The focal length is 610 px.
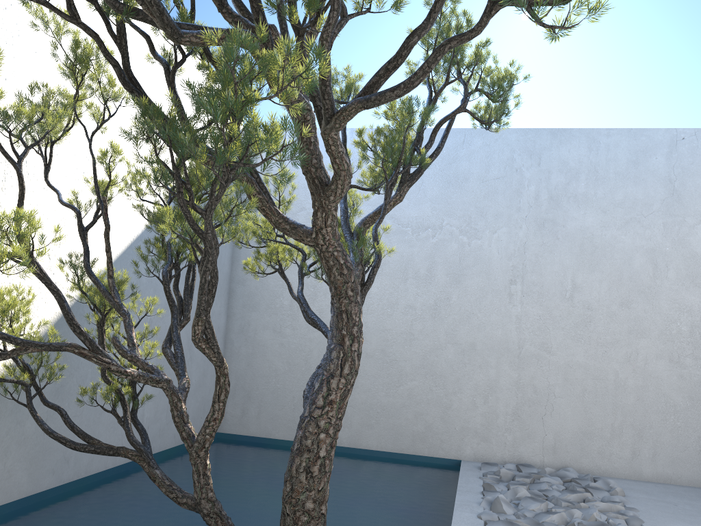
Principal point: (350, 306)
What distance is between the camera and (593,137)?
4.87 m

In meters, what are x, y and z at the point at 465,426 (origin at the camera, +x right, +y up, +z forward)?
(0.94, -0.97, 4.95)

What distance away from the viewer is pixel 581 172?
16.0ft

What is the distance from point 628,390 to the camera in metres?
4.71

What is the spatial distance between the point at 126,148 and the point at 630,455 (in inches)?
167

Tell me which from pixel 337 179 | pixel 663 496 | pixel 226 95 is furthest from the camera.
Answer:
pixel 663 496

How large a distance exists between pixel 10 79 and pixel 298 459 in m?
2.26

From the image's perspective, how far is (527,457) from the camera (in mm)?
4832

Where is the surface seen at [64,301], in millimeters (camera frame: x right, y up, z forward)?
(-964, 20, 2037)

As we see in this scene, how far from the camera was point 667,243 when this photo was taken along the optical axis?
471 centimetres

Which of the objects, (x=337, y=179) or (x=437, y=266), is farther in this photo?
(x=437, y=266)

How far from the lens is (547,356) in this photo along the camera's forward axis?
485 cm

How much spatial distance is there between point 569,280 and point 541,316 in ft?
1.18

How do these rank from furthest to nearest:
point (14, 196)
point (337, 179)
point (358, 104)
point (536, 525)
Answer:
point (536, 525)
point (14, 196)
point (337, 179)
point (358, 104)

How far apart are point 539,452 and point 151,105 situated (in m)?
4.07

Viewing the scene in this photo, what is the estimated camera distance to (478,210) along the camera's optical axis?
5029mm

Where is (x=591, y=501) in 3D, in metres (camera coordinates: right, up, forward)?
(1.52, -1.23, 3.83)

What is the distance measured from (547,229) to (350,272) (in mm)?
3108

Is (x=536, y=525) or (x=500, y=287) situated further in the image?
(x=500, y=287)

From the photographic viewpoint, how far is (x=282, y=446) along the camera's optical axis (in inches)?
204

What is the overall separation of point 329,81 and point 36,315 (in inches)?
89.5

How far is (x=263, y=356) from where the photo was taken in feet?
17.5

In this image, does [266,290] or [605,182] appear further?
[266,290]
